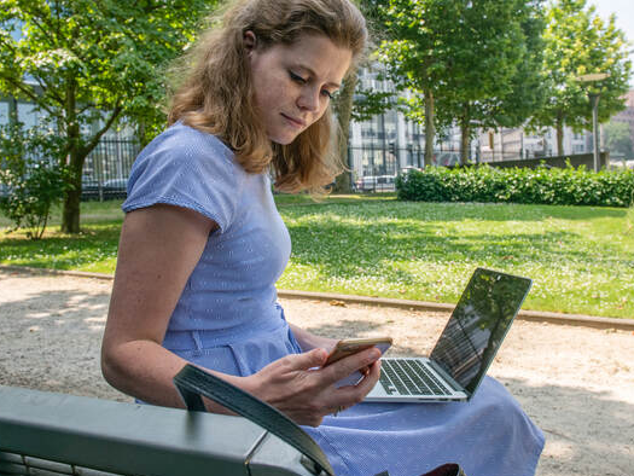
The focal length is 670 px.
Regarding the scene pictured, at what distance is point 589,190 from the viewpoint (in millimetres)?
20766

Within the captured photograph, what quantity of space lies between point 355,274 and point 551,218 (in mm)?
9015

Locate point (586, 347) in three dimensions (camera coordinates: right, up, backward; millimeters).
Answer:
(2429, -985, -6004)

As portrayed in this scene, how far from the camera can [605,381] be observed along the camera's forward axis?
16.7 feet

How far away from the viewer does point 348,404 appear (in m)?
1.38

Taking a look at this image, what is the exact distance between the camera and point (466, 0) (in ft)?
87.5

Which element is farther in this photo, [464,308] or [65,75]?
[65,75]

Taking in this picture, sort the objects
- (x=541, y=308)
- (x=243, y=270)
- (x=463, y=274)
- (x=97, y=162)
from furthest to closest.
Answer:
(x=97, y=162)
(x=463, y=274)
(x=541, y=308)
(x=243, y=270)

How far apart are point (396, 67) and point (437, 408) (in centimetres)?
2891

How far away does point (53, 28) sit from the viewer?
12824 millimetres

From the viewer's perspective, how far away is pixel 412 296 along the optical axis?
7.73 metres

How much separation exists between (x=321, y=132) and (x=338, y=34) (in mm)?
551

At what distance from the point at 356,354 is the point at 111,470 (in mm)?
538

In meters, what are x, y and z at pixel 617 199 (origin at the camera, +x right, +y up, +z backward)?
(9.11, 1.15, -20.08)

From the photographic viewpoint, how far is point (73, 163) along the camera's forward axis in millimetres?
14462

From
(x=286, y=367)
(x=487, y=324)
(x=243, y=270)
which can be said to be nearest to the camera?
(x=286, y=367)

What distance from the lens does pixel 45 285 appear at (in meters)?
9.15

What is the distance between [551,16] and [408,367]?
154 feet

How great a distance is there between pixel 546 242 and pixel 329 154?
34.4 ft

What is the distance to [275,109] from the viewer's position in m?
1.82

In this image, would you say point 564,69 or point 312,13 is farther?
point 564,69

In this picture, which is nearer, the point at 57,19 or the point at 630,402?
the point at 630,402

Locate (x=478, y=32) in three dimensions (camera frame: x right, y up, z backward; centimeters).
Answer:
(655, 833, -2687)
